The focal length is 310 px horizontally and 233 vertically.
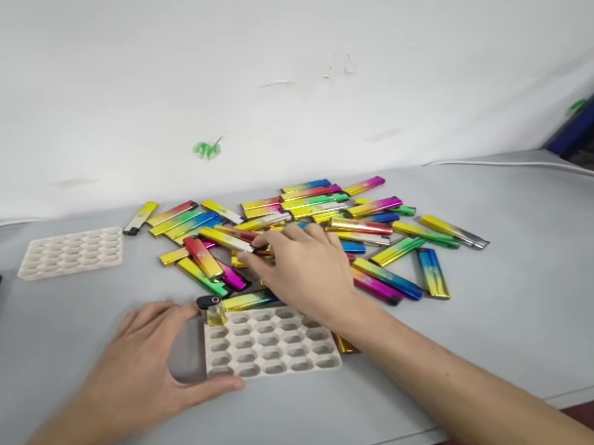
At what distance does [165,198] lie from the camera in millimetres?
455

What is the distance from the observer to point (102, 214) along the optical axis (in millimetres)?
425

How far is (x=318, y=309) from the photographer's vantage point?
28.0cm

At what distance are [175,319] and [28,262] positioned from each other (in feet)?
0.80

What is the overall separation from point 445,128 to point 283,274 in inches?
15.94

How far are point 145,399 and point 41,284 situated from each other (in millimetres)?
224

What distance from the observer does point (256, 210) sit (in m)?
0.44

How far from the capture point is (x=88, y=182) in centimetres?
39.2

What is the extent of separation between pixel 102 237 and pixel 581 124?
820 millimetres

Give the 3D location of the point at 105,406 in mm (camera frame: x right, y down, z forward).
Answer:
(-137, 175, 213)

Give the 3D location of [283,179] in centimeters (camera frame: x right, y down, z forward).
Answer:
(-2.5, -9.4, 50.9)

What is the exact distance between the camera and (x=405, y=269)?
1.316 feet

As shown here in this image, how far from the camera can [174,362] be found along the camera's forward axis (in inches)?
11.24

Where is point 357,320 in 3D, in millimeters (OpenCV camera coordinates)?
(46, 105, 274)

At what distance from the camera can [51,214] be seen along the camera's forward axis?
0.40 m

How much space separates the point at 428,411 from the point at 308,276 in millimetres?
146

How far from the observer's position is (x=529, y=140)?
621mm
